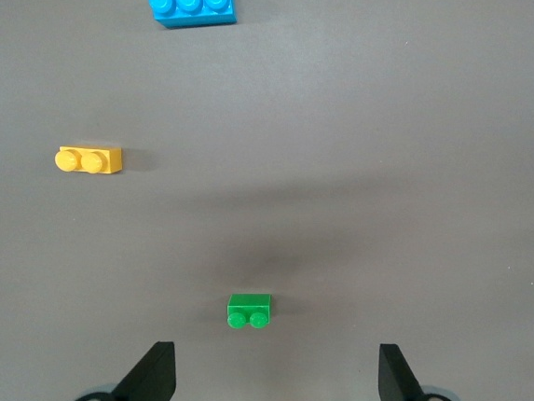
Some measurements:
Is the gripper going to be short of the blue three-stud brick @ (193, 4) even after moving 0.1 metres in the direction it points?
Yes.
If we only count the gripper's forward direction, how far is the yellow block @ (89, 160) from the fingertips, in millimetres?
299 millimetres in the pointing direction.
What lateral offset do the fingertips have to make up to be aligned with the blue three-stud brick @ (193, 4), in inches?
It's 4.5 inches to the left.
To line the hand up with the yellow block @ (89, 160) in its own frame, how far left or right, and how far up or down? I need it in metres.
In the end effector's frame, pointing the fingers straight at the yellow block @ (89, 160) calls for a shift of 0.257 metres to the left and 0.107 metres up.
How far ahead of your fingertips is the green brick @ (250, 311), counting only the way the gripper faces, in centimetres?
37.4 centimetres along the approach axis.
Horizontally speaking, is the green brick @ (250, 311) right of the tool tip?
No.
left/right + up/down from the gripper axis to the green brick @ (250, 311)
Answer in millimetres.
To center the green brick @ (250, 311) on the tool axis, the gripper moves 67 millimetres to the left and 115 millimetres down.
